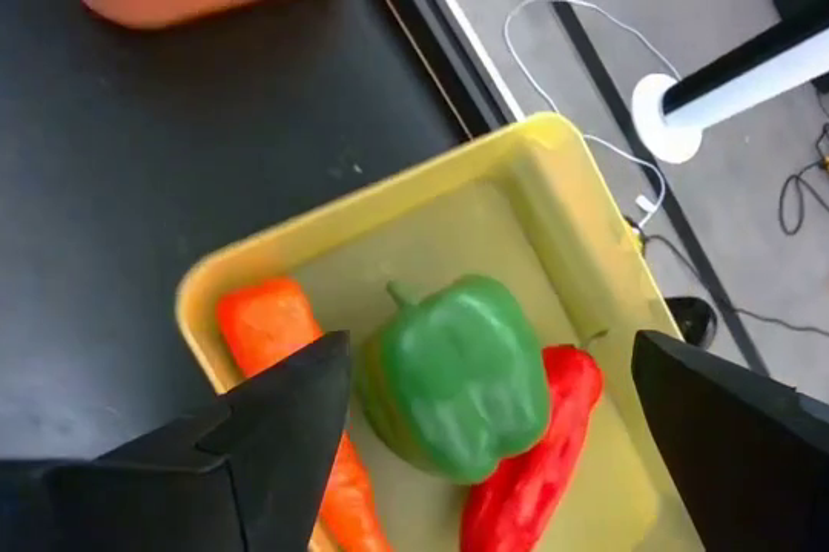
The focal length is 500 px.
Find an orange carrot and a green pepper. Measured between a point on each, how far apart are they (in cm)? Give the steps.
Orange carrot: pixel (269, 331), depth: about 19.2 cm
Green pepper: pixel (453, 376), depth: about 18.8 cm
Difference in the image plane: about 7.3 cm
Depth difference = 19.2 - 18.8 = 0.4 cm
Distance = sqrt(difference in the image plane^2 + depth difference^2) = sqrt(7.3^2 + 0.4^2) = 7.3 cm
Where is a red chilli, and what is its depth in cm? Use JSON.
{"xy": [547, 463], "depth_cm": 24.0}
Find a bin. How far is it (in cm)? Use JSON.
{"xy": [585, 169], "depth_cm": 23.9}
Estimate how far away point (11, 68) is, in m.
0.200
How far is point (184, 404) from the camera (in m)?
0.207
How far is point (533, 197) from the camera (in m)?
0.275
